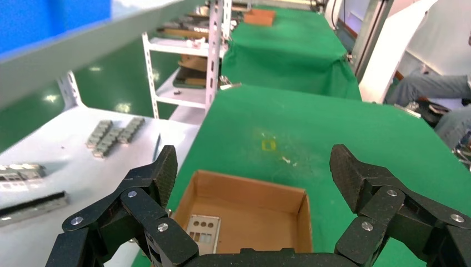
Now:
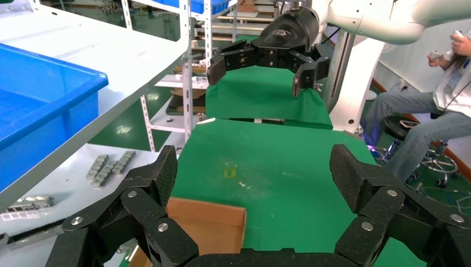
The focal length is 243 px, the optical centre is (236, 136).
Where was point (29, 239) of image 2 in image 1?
[12, 217]
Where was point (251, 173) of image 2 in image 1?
[295, 147]
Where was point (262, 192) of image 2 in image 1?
[314, 170]
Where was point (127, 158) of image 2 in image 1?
[135, 125]
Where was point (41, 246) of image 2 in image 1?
[28, 226]
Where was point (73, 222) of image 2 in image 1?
on the gripper
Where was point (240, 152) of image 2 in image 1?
[278, 122]
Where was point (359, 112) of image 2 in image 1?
[384, 93]
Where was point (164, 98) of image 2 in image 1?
[169, 70]
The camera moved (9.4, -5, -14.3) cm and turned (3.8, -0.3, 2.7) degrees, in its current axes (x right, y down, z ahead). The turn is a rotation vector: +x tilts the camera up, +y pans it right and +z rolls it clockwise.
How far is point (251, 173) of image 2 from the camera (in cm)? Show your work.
Match in image 1: (295, 147)
Lens distortion: small
Without the rotation = (295, 147) rotated by (-3.8, 0.3, -2.7) degrees = (297, 160)
Disparity in x = 297 - 251 = 46 px
Pixels from centre = 297 - 236 = 61 px
Depth = (focal length * move right - pixels from centre * move ahead) / disparity = (243 * 9.4 - 61 * (-14.3)) / 46 = (2284.2 - (-872.3)) / 46 = 3156.5 / 46 = 68.6 cm
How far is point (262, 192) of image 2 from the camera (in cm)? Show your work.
Match in image 1: (314, 170)
Lens distortion: small
Without the rotation = (314, 170) rotated by (-3.8, 0.3, -2.7) degrees = (318, 183)
Disparity in x = 318 - 262 = 56 px
Pixels from centre = 318 - 236 = 82 px
Depth = (focal length * move right - pixels from centre * move ahead) / disparity = (243 * 9.4 - 82 * (-14.3)) / 56 = (2284.2 - (-1172.6)) / 56 = 3456.8 / 56 = 61.7 cm
